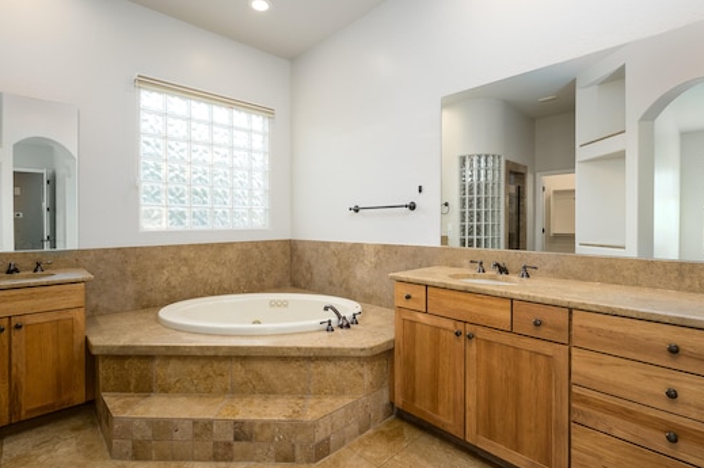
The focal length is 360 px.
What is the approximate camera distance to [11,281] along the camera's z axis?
1.92 metres

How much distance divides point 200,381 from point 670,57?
284 centimetres

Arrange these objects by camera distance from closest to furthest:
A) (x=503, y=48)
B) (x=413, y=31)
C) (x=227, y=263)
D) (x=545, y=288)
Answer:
(x=545, y=288) → (x=503, y=48) → (x=413, y=31) → (x=227, y=263)

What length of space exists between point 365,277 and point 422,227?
0.69 metres

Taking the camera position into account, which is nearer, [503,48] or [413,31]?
[503,48]

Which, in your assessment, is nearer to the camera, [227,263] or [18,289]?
[18,289]

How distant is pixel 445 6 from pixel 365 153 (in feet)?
3.90

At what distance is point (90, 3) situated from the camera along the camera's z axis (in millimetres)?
2489

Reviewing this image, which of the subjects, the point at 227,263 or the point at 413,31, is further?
the point at 227,263

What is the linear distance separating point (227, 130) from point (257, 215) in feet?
2.79

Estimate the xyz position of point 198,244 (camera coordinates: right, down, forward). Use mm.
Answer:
(-1347, 91, 3067)

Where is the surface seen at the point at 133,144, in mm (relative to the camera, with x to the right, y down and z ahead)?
(-1723, -707, 2719)

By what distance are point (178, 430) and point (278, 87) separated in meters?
3.10

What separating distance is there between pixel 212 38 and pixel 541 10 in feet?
8.59

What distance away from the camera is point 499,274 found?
2118mm

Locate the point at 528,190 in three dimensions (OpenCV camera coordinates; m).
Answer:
(1.04, -0.26, 2.12)

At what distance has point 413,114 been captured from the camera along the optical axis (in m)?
2.65

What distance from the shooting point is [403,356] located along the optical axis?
82.9 inches

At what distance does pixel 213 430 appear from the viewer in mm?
1786

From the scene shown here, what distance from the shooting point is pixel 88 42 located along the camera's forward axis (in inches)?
98.0

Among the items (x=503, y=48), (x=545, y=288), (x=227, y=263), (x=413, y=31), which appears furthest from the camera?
(x=227, y=263)

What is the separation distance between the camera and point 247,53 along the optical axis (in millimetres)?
3337

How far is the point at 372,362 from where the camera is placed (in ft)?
6.88
